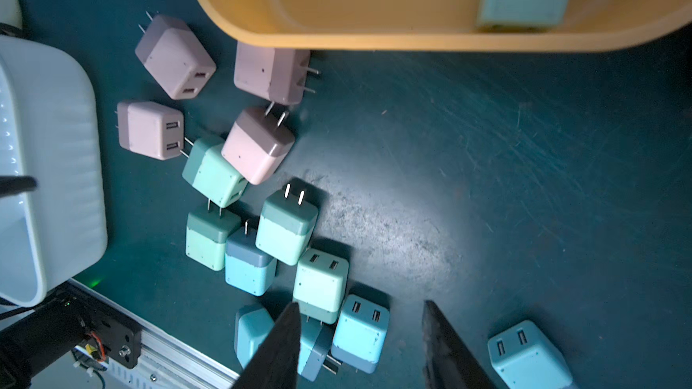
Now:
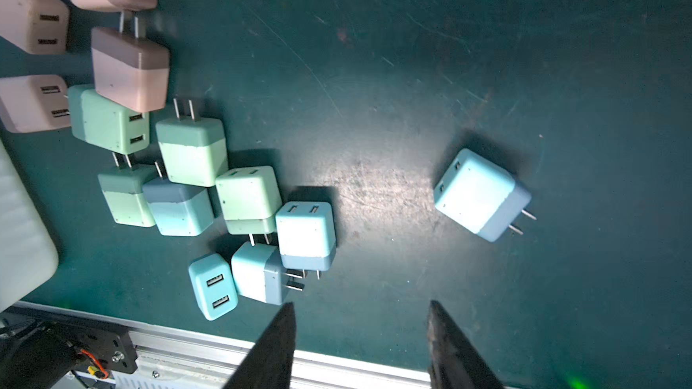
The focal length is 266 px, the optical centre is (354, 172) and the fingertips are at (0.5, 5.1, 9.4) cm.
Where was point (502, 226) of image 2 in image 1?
out of view
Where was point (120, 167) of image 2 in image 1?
[209, 211]
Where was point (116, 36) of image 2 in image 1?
[261, 121]
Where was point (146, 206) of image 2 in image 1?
[223, 256]
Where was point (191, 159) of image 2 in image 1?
[285, 240]
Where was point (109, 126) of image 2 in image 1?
[220, 184]
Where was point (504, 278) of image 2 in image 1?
out of view
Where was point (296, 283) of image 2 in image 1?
[332, 364]
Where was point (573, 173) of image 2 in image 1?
[619, 378]
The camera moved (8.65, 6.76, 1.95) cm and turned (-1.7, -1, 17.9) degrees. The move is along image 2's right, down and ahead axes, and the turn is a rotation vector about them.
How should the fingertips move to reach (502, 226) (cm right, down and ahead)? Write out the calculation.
In image 1: out of view, so can't triangulate
Depth ≈ 17.3 cm
Right of the camera ≈ 9.7 cm
Down from the camera ≈ 3.2 cm
Offset = (right, down, depth) - fingertips = (9.7, 3.2, 17.3) - (0.5, 5.1, 9.4) = (9.2, -1.9, 7.9) cm
Is that point where the fingertips would close? no
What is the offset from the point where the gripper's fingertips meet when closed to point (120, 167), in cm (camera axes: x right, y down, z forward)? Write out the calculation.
In image 1: (209, 211)
Lens distortion: small
Without the rotation = (209, 211) rotated by (1.7, 1, -17.9) degrees = (233, 244)
Shift in x = 233 - 120 = 113 px
Pixels from centre = 233 - 354 = -121 px
Depth = (focal length × move right - pixels from centre × move ahead) / shift = (266 × 8.65 - (-121) × 1.95) / 113 = (2300.9 - (-235.95)) / 113 = 2536.85 / 113 = 22.4 cm
Right of the camera = (x - centre x) × depth / focal length = (120 - 354) × 22.4 / 266 = -19.7 cm
Down from the camera = (y - centre y) × depth / focal length = (167 - 172) × 22.4 / 266 = -0.4 cm
Offset = (right, down, depth) - fingertips = (-19.7, -0.4, 22.4) - (0.5, 5.1, 9.4) = (-20.2, -5.5, 13.0) cm
Is that point where the fingertips would close? no
